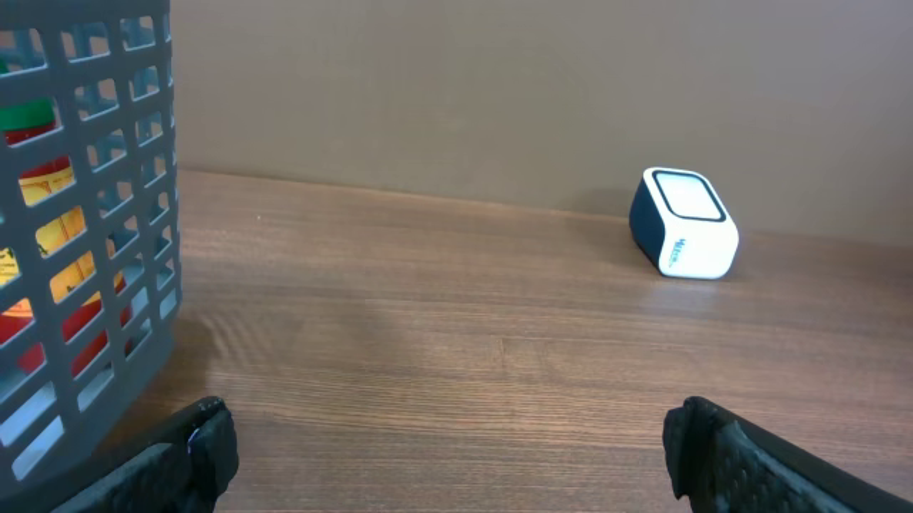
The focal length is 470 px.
<question>Using the camera on my hand, how far up or down is the grey basket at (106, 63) from where I point?
A) up 0.060 metres
B) down 0.060 metres</question>
<answer>A) up 0.060 metres</answer>
<question>Which direction and how far sideways to align the fingertips with the grey basket?
A) right 0.152 metres
B) left 0.152 metres</question>
<answer>B) left 0.152 metres</answer>
<question>please estimate depth for the grey basket
A) 0.420 metres
B) 0.094 metres
C) 0.199 metres</question>
<answer>C) 0.199 metres</answer>
